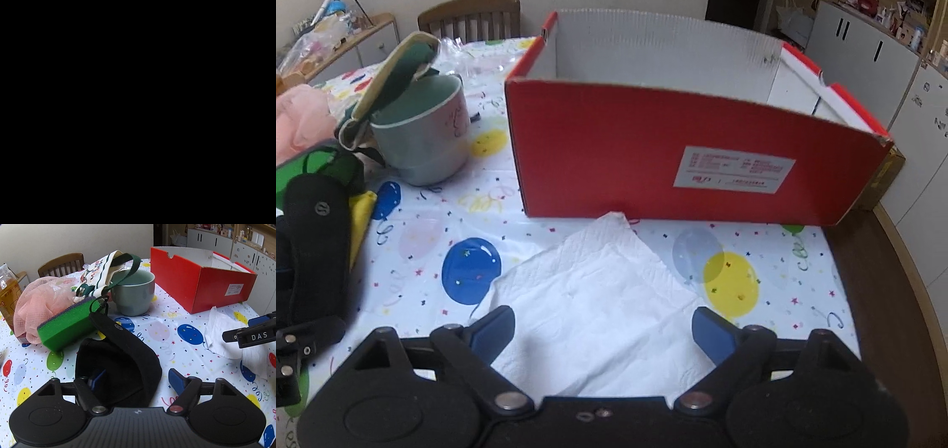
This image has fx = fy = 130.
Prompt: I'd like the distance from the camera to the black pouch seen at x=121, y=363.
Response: about 168mm

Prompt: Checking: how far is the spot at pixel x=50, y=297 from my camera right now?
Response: about 182mm

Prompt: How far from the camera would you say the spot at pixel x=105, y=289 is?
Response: about 201mm

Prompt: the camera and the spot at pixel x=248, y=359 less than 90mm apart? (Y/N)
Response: N

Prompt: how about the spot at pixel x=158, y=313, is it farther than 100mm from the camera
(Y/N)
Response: Y

